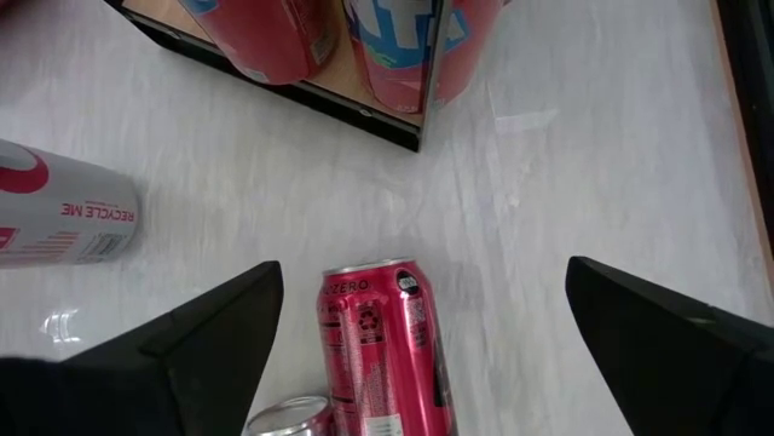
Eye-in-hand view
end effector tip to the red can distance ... 8.7 cm
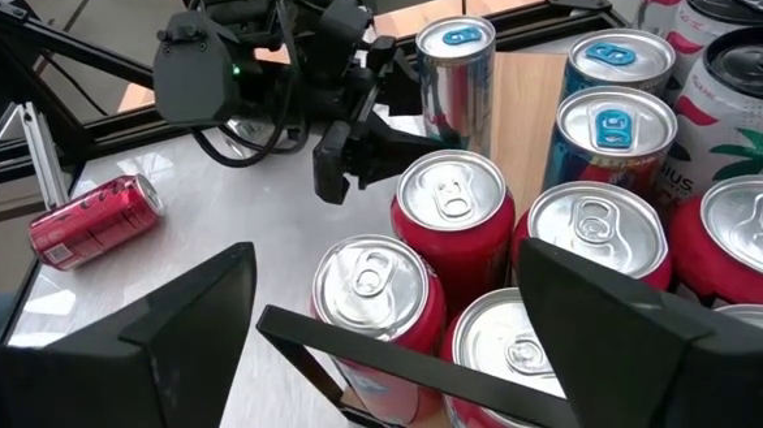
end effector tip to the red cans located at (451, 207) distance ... 10.8 cm
